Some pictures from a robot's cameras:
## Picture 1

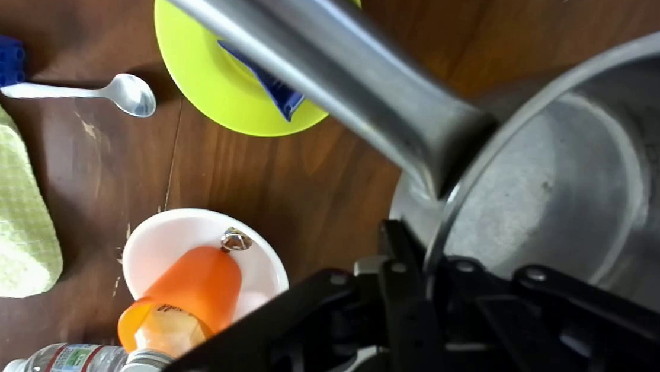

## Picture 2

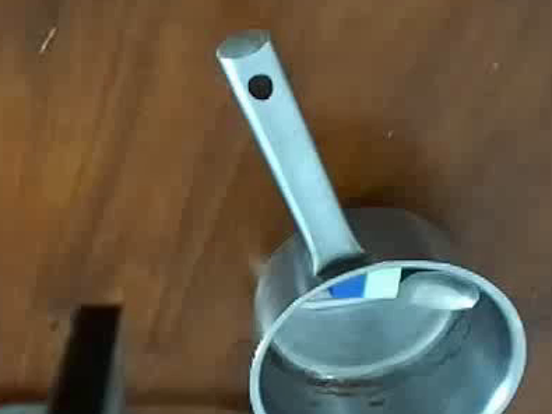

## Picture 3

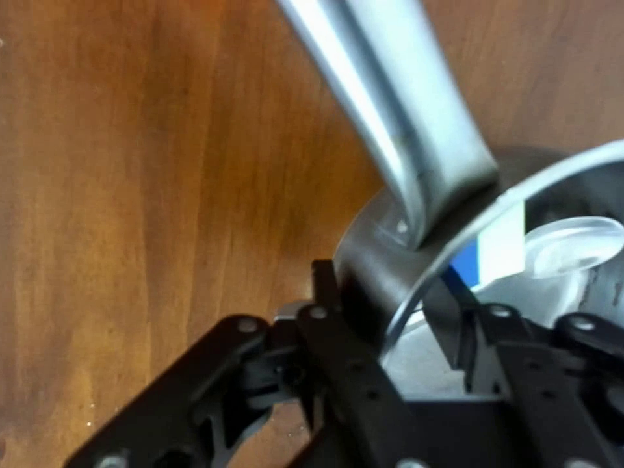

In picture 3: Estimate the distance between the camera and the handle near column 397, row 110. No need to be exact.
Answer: Around 0.12 meters.
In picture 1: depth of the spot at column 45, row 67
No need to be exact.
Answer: That's 0.32 meters.
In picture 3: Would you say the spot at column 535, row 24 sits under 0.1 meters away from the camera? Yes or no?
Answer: No
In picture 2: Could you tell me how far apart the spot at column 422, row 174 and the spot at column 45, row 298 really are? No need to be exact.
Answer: About 0.24 meters.
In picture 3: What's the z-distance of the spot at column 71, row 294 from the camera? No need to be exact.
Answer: The camera is 0.18 meters from the spot at column 71, row 294.
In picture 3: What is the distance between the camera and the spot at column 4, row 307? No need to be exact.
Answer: Roughly 0.17 meters from the viewpoint.
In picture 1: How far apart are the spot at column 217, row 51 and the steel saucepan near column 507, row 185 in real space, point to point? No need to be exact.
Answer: I'd say 0.19 meters.
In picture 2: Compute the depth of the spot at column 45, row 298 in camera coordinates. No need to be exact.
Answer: It's about 0.61 meters away.
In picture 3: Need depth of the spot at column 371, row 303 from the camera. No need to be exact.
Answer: Somewhere near 0.14 meters.
